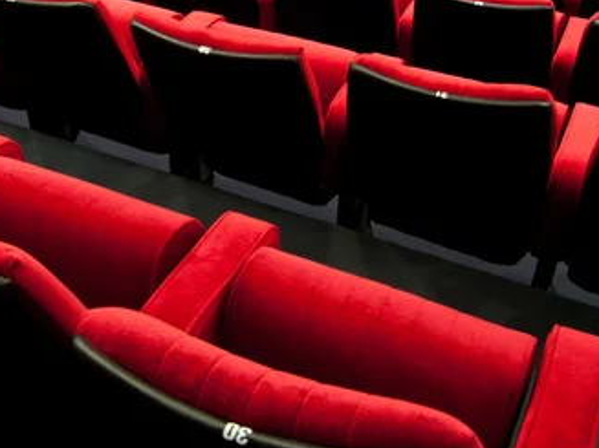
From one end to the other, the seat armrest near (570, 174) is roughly 0.34 m.
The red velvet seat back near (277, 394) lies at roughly 1.10 m from the camera.
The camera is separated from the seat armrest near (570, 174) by 2.06 m.
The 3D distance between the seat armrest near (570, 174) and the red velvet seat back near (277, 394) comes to 1.18 m.
